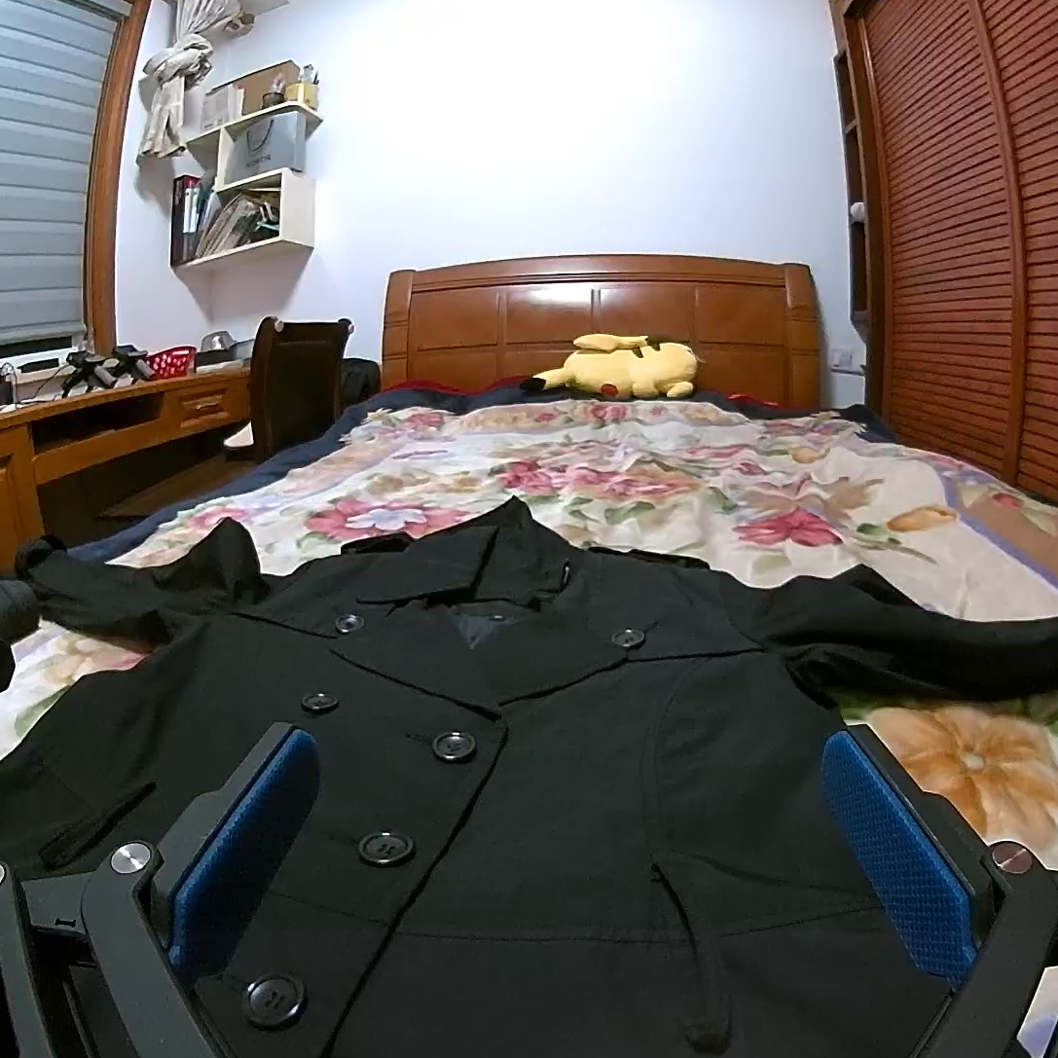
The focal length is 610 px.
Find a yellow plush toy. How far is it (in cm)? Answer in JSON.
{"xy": [620, 367], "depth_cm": 163.6}
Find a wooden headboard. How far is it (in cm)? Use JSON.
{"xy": [468, 327], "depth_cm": 185.7}
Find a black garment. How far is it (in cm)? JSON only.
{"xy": [625, 942], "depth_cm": 17.2}
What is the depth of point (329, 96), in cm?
168.9
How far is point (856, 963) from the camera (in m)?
0.14
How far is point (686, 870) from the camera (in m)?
0.19
